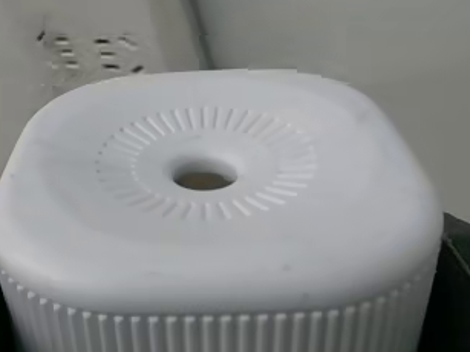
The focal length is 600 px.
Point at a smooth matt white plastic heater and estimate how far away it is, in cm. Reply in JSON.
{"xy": [216, 237], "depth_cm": 6.5}
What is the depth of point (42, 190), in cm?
7.4
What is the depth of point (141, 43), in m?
0.27
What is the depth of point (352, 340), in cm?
6.3
